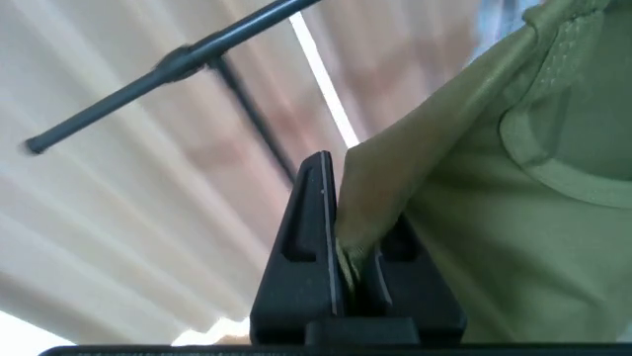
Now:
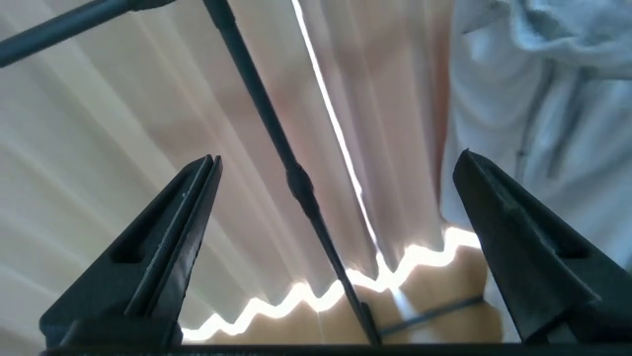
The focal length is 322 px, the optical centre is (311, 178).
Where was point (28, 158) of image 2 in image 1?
[100, 176]
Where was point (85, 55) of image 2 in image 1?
[139, 95]
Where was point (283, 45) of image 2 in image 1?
[300, 74]
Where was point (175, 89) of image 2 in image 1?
[210, 116]
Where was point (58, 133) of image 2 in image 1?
[122, 156]
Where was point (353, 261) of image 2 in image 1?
hidden
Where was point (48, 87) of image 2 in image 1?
[114, 120]
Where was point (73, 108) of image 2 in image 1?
[132, 135]
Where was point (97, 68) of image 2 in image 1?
[148, 104]
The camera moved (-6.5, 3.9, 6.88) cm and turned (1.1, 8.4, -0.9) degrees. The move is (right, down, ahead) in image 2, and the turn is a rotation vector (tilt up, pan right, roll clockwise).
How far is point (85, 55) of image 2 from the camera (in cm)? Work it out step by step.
Same point in image 1: (139, 95)
Lens distortion: small
Without the rotation = (139, 95) rotated by (-1.1, -8.4, 0.9) degrees = (75, 91)
Parallax in y = 91 - 55 = 36 px
Pixels from centre = 91 - 178 = -87 px
Depth = (focal length * move down - pixels from centre * move ahead) / parallax = (322 * 3.9 - (-87) * 6.88) / 36 = (1255.8 - (-598.56)) / 36 = 1854.36 / 36 = 51.5 cm
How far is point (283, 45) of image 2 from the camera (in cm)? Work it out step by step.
Same point in image 1: (300, 74)
Lens distortion: small
Without the rotation = (300, 74) rotated by (-1.1, -8.4, 0.9) degrees = (254, 79)
Parallax in y = 79 - 45 = 34 px
Pixels from centre = 79 - 178 = -99 px
Depth = (focal length * move down - pixels from centre * move ahead) / parallax = (322 * 3.9 - (-99) * 6.88) / 34 = (1255.8 - (-681.12)) / 34 = 1936.92 / 34 = 57.0 cm
